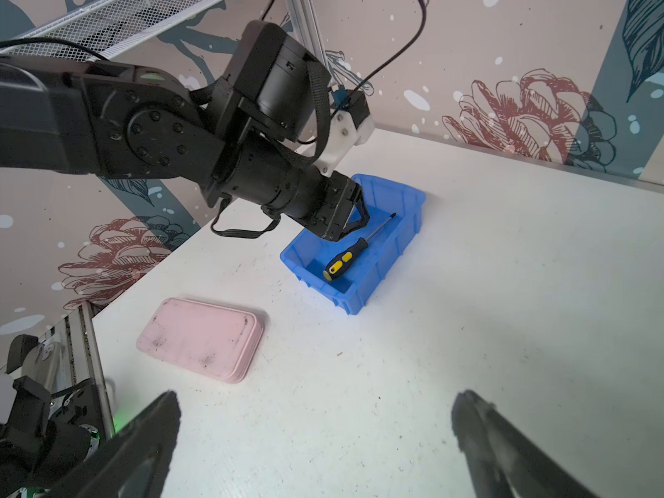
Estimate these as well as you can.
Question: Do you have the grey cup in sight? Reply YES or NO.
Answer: NO

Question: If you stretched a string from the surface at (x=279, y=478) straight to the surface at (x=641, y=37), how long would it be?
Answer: about 62.8 cm

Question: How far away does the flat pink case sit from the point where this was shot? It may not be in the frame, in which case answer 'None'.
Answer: about 39.8 cm

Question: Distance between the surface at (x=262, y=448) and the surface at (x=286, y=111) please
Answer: about 33.5 cm

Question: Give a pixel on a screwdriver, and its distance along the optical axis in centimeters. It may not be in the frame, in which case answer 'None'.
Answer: (x=345, y=256), 42.0 cm

